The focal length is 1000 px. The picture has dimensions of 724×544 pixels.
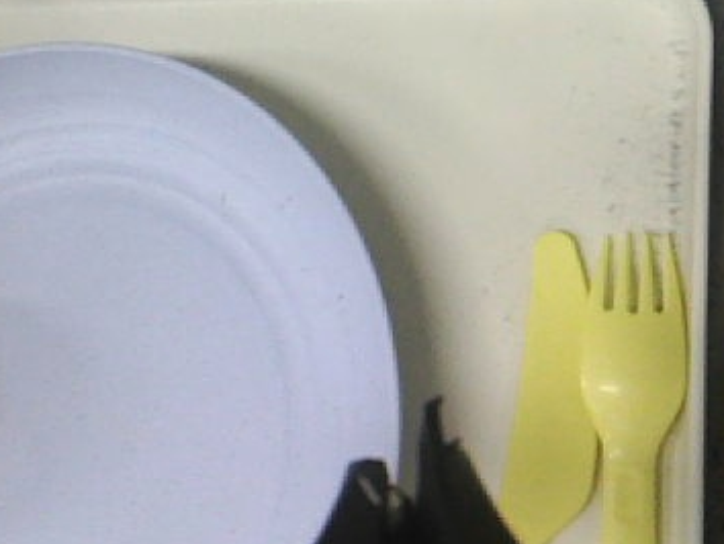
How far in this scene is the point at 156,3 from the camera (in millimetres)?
323

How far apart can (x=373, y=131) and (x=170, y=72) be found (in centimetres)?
5.9

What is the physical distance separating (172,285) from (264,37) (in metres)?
0.081

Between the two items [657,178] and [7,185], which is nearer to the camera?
[657,178]

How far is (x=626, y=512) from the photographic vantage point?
9.44 inches

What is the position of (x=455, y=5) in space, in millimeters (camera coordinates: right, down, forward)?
(27, -78, 291)

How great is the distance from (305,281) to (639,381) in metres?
0.095

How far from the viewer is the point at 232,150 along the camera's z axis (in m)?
0.291

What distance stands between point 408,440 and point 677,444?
0.068 m

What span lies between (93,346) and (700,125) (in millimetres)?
181

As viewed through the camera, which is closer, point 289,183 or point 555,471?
point 555,471

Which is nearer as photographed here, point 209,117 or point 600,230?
point 600,230

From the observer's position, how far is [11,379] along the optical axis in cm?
30.4

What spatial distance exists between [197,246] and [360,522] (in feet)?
0.684

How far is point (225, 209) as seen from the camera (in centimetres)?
29.4

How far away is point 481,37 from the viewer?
287 millimetres

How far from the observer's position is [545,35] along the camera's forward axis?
28.2cm

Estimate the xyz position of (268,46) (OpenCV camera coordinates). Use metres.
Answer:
(-0.028, -0.069, 0.307)

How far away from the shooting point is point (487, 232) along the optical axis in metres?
0.273

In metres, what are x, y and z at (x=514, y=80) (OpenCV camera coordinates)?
(0.043, -0.054, 0.281)

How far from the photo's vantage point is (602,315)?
0.823 feet

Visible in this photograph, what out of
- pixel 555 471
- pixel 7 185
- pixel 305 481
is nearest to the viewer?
pixel 555 471

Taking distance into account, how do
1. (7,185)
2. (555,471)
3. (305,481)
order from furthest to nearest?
1. (7,185)
2. (305,481)
3. (555,471)
